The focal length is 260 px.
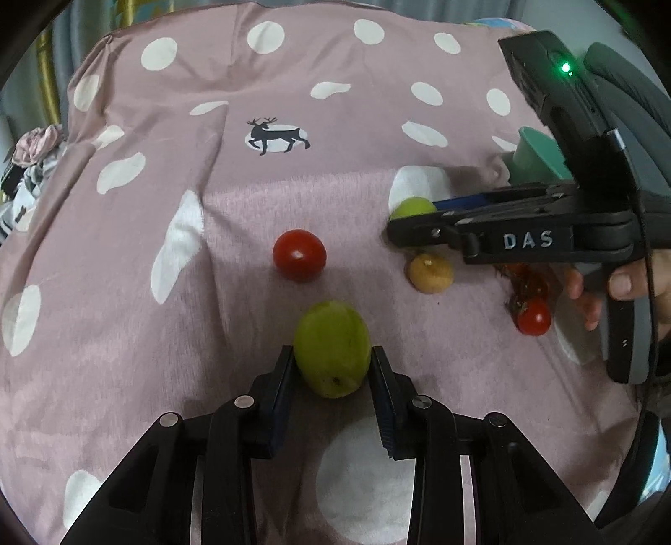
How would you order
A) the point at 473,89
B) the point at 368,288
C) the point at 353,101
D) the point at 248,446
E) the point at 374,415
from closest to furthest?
the point at 248,446
the point at 374,415
the point at 368,288
the point at 353,101
the point at 473,89

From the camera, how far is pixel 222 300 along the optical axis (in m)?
0.127

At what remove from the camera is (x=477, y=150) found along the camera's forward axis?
297 millimetres

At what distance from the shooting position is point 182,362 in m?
0.090

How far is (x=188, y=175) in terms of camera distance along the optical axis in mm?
176

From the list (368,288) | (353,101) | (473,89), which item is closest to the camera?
(368,288)

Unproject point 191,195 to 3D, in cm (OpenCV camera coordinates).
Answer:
(-8.6, -5.5, 13.4)

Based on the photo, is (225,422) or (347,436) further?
(347,436)

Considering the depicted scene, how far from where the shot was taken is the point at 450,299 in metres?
0.158

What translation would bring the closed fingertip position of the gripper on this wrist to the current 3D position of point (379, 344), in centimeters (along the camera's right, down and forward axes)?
(2.5, -0.3, 0.7)

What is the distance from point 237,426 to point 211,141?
0.271 metres

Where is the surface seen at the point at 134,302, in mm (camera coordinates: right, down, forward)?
(-128, 10, 130)

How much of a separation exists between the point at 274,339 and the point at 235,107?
1.169 ft

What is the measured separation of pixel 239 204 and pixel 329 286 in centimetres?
7.7

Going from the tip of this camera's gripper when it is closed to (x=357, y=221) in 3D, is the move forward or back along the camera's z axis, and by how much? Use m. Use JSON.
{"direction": "forward", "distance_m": 0.045}

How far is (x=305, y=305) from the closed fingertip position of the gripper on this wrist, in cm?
3.1

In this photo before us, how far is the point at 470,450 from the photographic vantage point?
59 millimetres

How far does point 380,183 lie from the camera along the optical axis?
17.5 cm

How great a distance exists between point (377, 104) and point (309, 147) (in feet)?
0.630

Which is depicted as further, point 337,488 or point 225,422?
point 337,488

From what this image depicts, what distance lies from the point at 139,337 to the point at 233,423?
10.1cm

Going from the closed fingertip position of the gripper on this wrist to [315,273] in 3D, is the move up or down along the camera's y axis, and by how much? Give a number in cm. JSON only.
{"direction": "up", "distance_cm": 4.2}

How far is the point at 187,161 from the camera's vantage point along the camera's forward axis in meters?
0.204

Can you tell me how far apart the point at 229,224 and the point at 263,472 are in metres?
0.137

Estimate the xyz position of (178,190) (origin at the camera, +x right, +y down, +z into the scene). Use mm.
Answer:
(-135, -83, 185)

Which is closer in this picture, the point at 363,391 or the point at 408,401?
the point at 408,401

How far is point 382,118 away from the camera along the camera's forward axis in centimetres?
29.8
